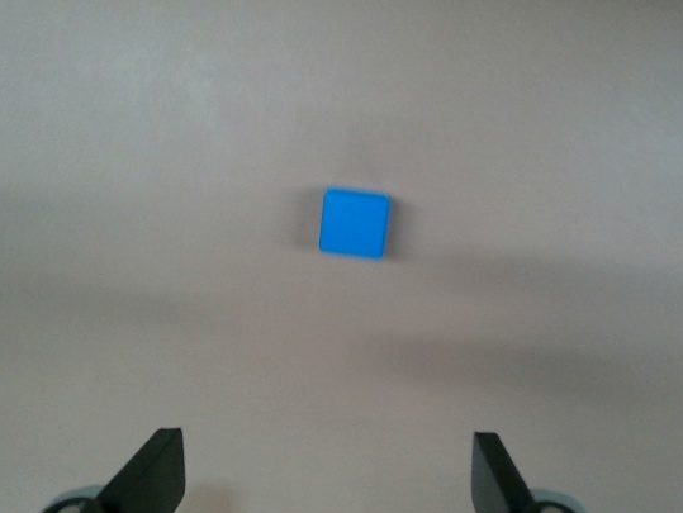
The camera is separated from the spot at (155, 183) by 43.1 centimetres.
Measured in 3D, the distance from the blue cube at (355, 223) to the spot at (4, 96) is 32.0 centimetres.
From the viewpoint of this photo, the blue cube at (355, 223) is 37.0 centimetres away.
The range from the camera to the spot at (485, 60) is 39.0 centimetres.
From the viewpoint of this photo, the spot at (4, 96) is 42.7 centimetres away.
